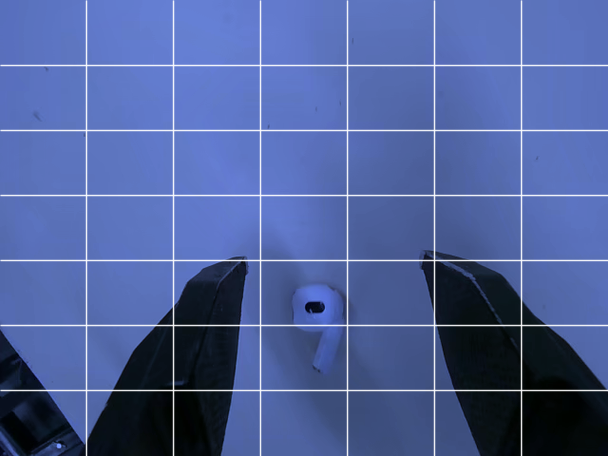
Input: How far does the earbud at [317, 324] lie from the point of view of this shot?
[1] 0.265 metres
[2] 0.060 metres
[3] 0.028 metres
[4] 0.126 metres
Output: [4]
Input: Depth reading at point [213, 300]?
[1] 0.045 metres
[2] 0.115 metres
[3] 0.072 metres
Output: [3]
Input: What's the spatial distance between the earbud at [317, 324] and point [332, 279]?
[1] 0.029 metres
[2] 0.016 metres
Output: [2]
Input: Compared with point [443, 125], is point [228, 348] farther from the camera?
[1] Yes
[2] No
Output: [2]
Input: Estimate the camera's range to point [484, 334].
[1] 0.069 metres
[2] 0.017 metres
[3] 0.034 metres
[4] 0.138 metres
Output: [1]
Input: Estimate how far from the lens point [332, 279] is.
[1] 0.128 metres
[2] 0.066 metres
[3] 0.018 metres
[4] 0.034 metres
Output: [1]
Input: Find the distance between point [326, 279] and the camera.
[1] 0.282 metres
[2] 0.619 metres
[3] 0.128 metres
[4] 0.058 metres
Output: [3]
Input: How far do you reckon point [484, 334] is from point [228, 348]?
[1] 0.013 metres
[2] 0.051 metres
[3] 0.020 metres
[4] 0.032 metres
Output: [2]
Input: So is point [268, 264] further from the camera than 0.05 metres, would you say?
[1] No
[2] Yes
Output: [2]
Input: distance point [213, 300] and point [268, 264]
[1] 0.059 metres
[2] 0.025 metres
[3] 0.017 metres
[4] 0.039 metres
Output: [1]
